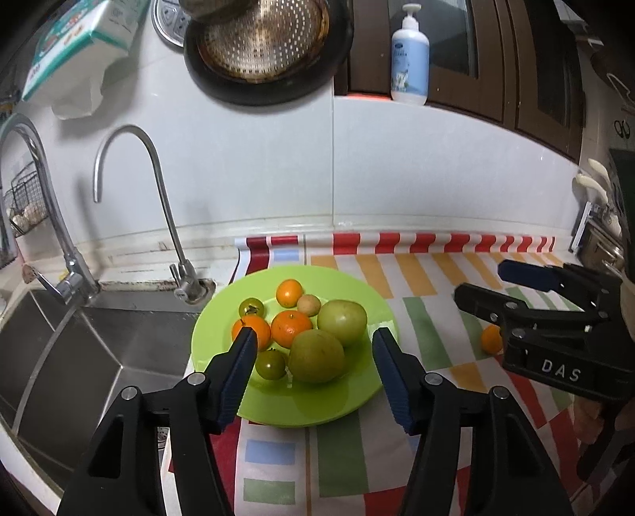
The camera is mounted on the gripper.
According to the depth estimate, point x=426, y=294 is three hundred eleven millimetres from the camera.
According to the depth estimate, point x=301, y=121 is two hundred ninety-four millimetres from the camera.
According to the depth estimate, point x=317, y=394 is one hundred ninety-three millimetres from the camera.
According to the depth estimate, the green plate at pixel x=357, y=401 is one hundred seventy-nine millimetres from the camera.
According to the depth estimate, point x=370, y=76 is three hundred one millimetres from the camera.
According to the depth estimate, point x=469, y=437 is one hundred forty-eight millimetres from the camera.
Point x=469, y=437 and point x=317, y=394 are one hundred fifty-one millimetres apart.
